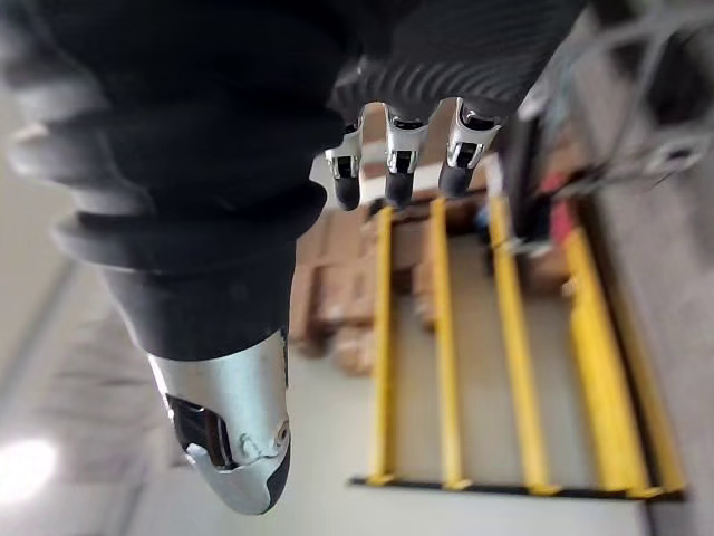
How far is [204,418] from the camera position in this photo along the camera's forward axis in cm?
10.0

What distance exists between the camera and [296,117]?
0.04 meters

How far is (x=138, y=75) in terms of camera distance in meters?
0.03

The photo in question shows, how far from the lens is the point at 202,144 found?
40mm

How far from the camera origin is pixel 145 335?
0.06 m

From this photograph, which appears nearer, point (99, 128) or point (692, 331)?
point (99, 128)

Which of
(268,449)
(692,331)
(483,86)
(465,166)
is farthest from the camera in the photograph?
(692,331)

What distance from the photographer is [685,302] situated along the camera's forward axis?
95.3 cm

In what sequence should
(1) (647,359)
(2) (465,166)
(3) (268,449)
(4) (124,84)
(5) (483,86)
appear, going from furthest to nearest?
(1) (647,359), (2) (465,166), (3) (268,449), (5) (483,86), (4) (124,84)

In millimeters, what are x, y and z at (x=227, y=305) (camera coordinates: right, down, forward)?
(-22, 5, 61)

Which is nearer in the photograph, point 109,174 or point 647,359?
point 109,174

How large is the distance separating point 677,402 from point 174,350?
143.1 centimetres

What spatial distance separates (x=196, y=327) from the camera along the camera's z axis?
0.206 feet

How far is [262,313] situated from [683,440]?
4.756 feet

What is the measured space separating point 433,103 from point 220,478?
0.13 meters

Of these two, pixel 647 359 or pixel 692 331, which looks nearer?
pixel 692 331

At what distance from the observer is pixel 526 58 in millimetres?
55

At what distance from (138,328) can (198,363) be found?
0.81 inches

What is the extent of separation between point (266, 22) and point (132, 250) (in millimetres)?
34

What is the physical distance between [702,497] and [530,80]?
4.782 feet

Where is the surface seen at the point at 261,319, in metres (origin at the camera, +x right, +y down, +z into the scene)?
(-0.018, 0.008, 0.070)

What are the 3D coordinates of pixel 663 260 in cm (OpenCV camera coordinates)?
(94.0, -5.5, 101.4)

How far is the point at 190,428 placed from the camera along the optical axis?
0.340 ft
